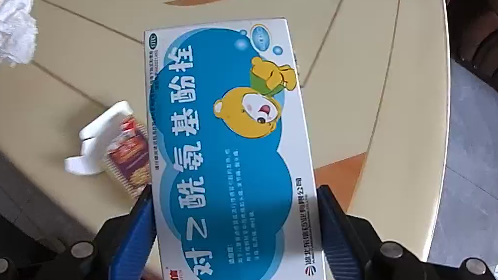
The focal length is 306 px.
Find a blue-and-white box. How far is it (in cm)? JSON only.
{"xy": [236, 161], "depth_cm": 10.7}
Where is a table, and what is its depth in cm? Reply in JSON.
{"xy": [400, 76], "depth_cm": 39.1}
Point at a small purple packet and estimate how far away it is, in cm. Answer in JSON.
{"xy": [129, 161], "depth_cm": 27.5}
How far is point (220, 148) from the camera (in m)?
0.11
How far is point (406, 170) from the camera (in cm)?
31.8
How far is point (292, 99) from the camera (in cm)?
11.4
